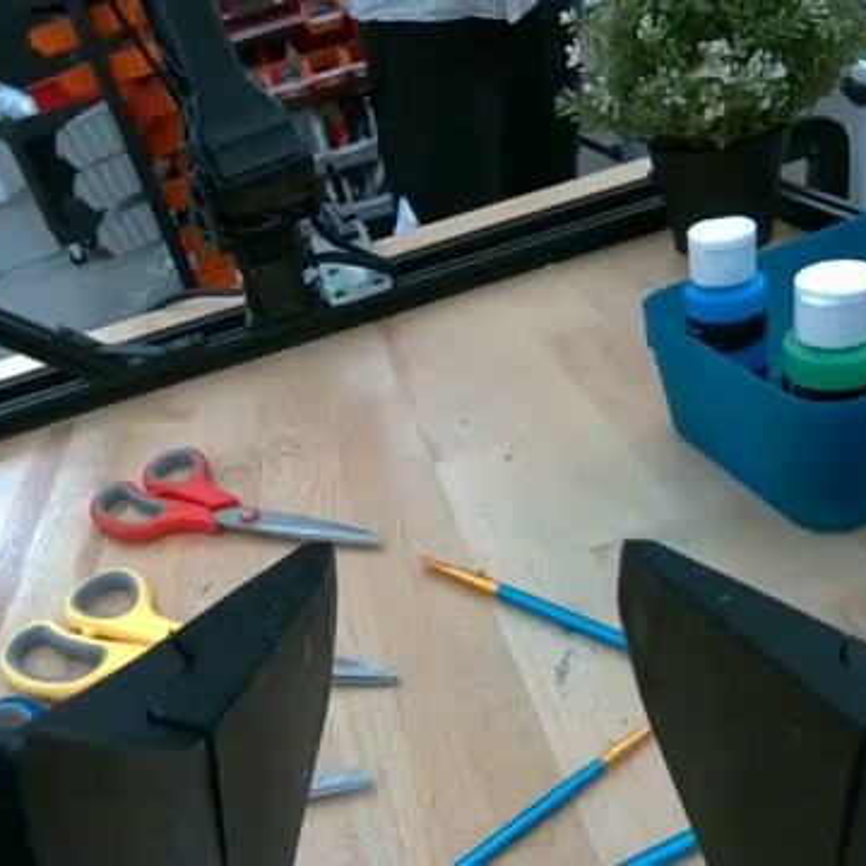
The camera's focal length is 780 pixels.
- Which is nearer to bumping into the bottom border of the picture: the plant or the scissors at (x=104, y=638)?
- the scissors
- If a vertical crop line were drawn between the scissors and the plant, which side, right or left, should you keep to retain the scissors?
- left
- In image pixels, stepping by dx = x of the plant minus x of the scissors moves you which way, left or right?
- right
